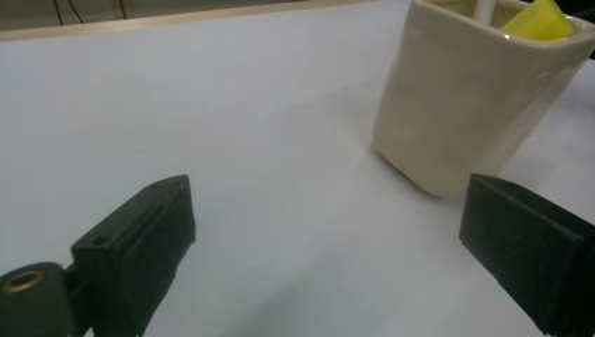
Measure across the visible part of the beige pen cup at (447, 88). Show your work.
True span ≈ 9.4 cm
Endpoints: (390, 71), (540, 117)
Span in pixels = √((540 − 390)² + (117 − 71)²) = 157 px
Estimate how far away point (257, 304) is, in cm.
14.7
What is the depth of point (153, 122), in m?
0.241
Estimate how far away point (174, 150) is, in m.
0.219
